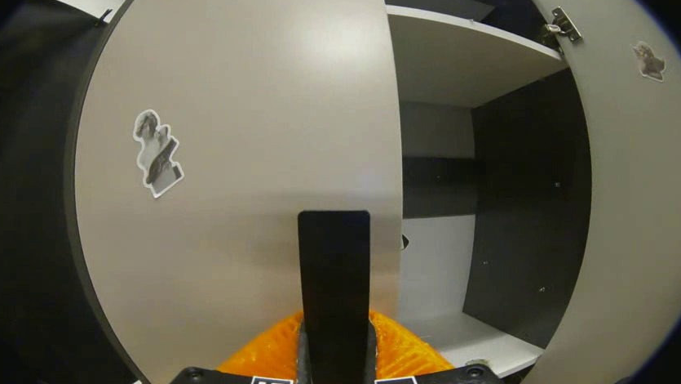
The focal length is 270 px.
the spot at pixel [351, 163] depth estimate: 14.7 cm
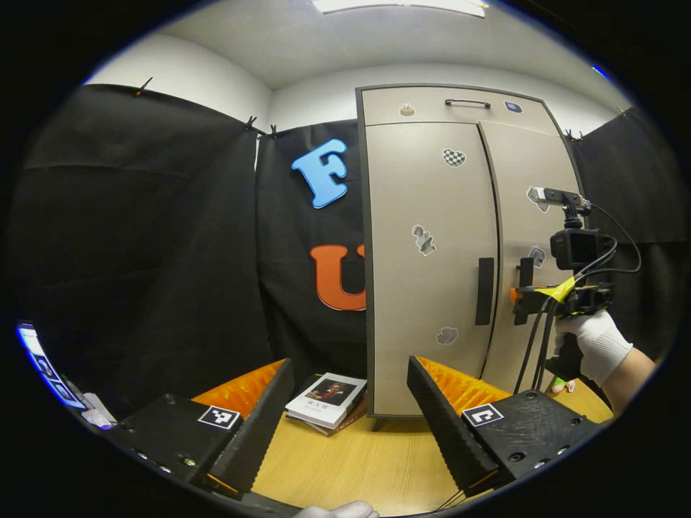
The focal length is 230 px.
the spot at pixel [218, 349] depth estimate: 68.6 cm
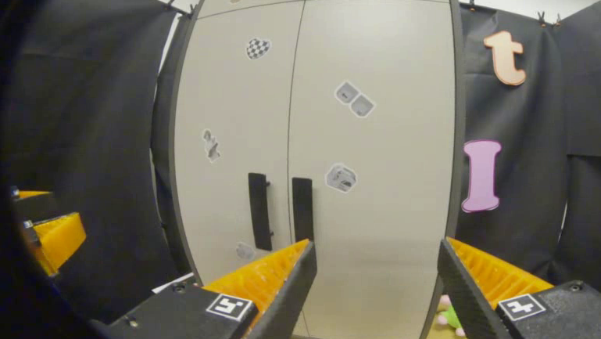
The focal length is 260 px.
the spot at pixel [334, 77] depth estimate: 35.3 cm
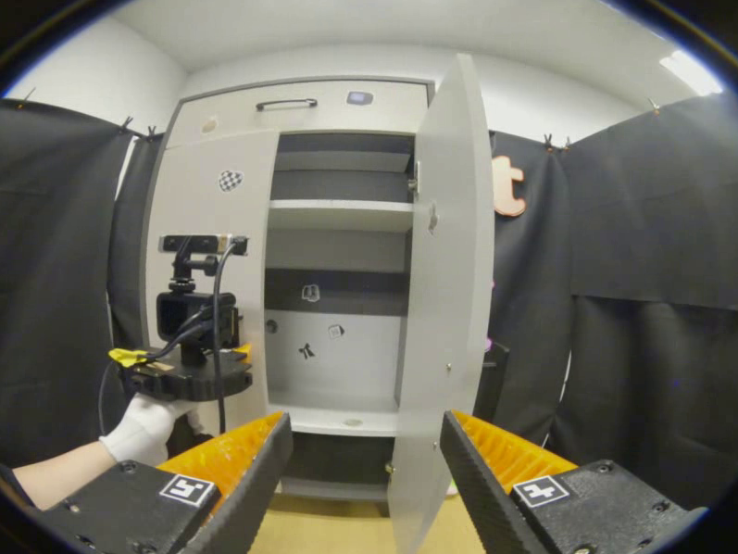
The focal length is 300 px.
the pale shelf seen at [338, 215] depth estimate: 49.9 cm
